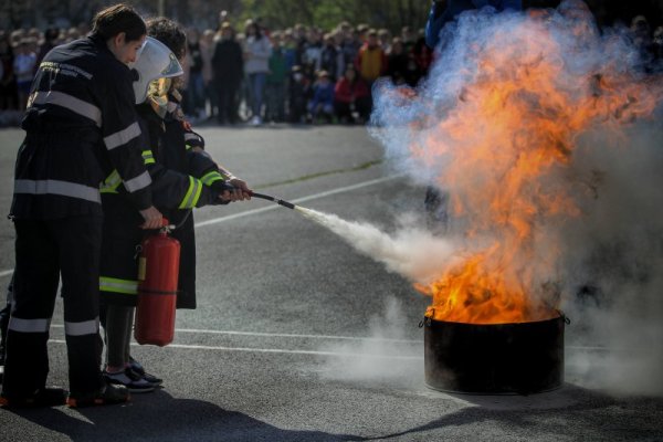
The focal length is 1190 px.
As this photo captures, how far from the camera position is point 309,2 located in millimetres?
44031

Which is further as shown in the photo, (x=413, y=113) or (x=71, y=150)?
(x=413, y=113)

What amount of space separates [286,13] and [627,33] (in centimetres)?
3671

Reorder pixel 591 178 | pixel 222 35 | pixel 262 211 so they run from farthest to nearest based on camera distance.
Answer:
pixel 222 35, pixel 262 211, pixel 591 178

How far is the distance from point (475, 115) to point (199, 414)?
230cm

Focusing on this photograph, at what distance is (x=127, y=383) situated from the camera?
21.4ft

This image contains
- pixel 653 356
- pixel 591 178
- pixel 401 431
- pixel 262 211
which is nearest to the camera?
pixel 401 431

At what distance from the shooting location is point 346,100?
84.5 feet

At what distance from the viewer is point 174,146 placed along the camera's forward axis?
663 centimetres

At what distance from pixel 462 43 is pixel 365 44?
1783cm

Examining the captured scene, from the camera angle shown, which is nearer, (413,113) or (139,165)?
(139,165)

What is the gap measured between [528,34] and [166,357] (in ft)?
9.59

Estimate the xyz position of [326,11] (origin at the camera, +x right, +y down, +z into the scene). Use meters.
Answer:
(-0.18, -7.38, 42.09)

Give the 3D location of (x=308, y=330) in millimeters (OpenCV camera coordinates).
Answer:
(-153, 744, 8078)

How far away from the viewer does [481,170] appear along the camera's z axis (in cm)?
679

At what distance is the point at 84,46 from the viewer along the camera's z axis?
6.01m

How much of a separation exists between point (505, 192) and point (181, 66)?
193 centimetres

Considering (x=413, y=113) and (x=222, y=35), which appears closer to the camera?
(x=413, y=113)

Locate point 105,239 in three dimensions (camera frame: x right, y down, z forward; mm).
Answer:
(-1208, 97, 6383)

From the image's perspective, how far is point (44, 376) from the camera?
20.3 ft

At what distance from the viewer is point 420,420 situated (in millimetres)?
5883

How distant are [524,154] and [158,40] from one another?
2.12m

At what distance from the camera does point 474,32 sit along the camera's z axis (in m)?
7.52
